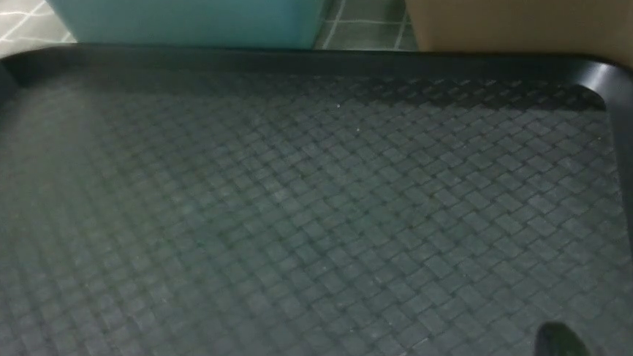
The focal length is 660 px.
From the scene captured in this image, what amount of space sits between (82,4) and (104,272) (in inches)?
7.68

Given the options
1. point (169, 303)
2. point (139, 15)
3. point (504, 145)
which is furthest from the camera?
point (139, 15)

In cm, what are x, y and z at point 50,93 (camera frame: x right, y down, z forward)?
(-16.6, -5.3, 44.0)

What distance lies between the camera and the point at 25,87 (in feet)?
1.475

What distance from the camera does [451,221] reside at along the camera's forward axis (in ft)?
1.025

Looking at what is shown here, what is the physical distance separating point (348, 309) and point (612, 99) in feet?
0.651

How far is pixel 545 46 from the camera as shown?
37.8 centimetres

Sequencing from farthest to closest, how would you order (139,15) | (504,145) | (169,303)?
(139,15), (504,145), (169,303)

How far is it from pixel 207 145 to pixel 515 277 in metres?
0.188

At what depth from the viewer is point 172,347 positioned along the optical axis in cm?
28.0

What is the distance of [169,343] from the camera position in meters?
0.282

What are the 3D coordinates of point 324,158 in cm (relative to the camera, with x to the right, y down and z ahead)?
(0.4, -1.0, 36.0)

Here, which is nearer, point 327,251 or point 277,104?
point 327,251

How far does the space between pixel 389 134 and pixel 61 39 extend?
26.9cm

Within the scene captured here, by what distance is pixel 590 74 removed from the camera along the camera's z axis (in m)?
0.371

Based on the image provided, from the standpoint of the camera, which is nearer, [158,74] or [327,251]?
[327,251]

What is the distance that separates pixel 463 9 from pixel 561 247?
0.493 ft

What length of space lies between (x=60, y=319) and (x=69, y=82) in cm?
19.7

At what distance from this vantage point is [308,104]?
39.9cm

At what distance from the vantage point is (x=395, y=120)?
0.378m

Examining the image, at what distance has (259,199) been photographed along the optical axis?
13.44 inches

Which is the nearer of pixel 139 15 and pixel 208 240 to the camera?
pixel 208 240

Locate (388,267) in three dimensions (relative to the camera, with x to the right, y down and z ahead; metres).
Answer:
(0.032, 0.040, 0.297)
